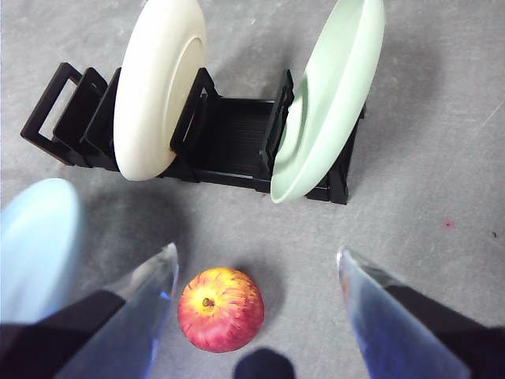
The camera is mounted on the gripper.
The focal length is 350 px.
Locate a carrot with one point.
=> I can't answer that: there isn't a carrot in the photo.
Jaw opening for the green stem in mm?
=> I can't see the green stem here.
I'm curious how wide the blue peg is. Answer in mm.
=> I'd need a view that shows the blue peg, and this one doesn't.
